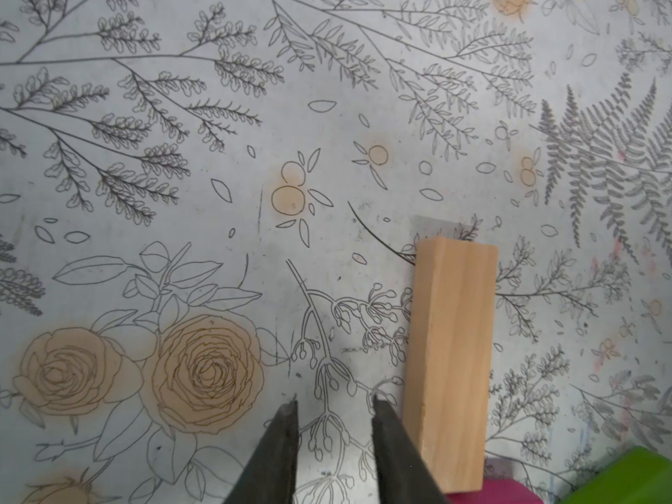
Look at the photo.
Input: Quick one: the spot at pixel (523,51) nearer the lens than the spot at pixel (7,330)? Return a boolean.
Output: false
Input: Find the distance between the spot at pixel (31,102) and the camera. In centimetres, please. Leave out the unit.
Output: 8.7
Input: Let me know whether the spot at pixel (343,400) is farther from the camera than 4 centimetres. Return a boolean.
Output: true
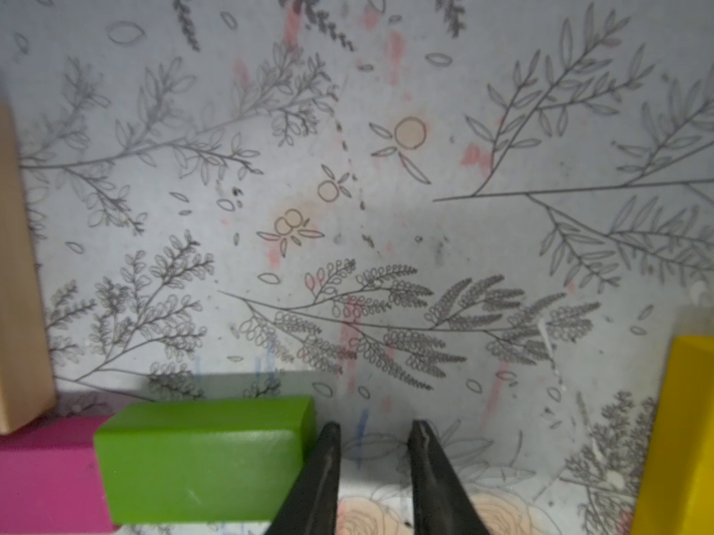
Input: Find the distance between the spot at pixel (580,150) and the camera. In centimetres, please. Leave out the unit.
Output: 7.9
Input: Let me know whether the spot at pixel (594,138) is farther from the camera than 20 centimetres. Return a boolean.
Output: false
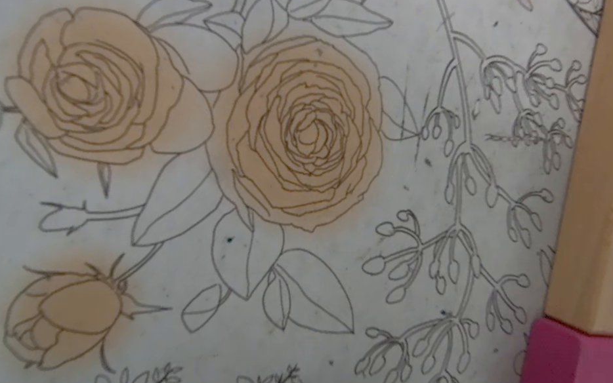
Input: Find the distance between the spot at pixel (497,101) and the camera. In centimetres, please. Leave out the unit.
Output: 11.2
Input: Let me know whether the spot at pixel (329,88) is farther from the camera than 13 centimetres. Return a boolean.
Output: false
